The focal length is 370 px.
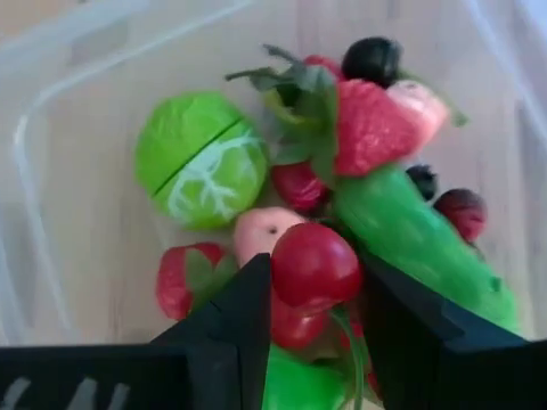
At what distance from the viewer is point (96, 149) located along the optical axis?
17.4 cm

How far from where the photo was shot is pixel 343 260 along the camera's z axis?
9.3cm

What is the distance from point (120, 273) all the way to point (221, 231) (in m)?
0.050

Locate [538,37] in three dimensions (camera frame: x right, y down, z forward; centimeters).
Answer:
(11.4, -7.2, 15.5)

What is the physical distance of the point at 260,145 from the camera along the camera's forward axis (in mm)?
142

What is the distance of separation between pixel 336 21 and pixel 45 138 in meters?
0.148

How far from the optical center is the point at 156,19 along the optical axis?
177mm

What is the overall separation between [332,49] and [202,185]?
0.286ft

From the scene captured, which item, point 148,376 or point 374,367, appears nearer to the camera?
point 148,376

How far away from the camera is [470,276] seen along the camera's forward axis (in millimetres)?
110

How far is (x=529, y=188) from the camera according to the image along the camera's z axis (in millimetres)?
149

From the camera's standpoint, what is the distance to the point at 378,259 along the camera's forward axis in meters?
0.100

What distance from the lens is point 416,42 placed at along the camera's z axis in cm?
16.1

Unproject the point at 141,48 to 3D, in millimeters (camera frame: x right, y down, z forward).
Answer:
(-63, -75, 177)

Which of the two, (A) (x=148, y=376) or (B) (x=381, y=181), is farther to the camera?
(B) (x=381, y=181)

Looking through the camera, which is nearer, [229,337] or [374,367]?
[229,337]

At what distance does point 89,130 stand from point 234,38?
0.265ft

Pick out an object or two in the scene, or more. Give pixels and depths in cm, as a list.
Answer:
- cucumber (413, 232): 11.5 cm
